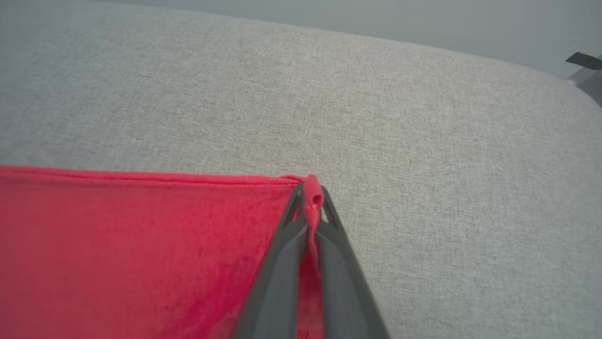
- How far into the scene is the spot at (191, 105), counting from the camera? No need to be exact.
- Maybe 18 centimeters.
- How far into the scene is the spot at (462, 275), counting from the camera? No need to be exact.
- Maybe 15 centimeters.
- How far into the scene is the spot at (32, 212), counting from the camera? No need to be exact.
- Maybe 15 centimeters.
